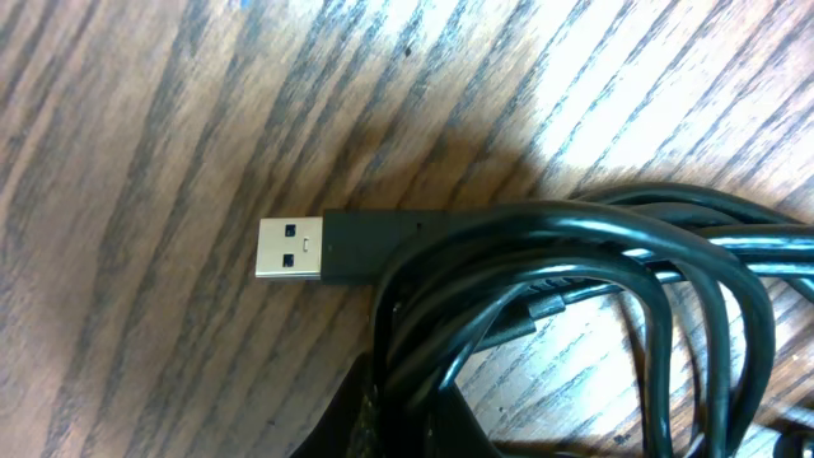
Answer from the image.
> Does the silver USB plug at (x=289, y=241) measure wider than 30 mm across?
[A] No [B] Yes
A
